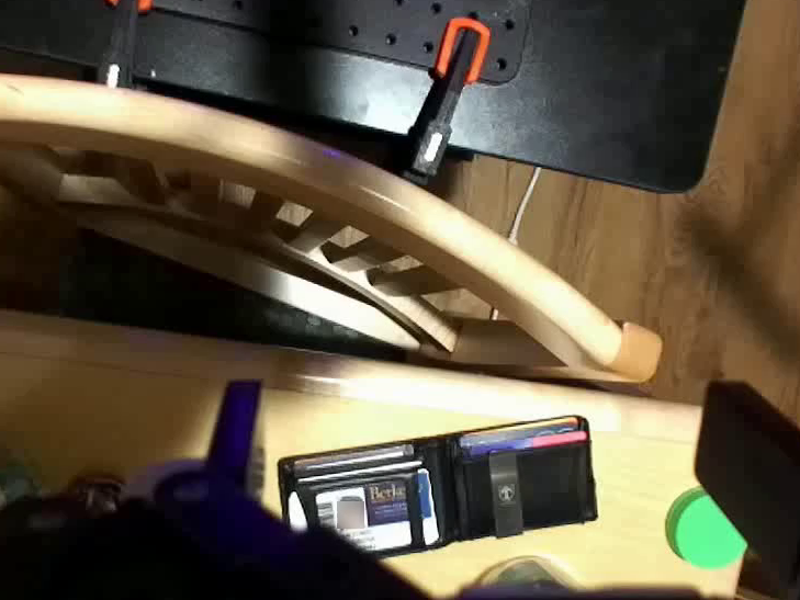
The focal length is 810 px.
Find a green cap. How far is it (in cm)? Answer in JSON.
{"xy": [705, 540], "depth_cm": 61.1}
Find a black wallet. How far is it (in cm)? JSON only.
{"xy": [423, 494], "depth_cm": 58.6}
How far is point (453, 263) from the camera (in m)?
0.486
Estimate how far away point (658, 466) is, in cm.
61.2
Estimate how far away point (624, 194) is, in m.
1.454
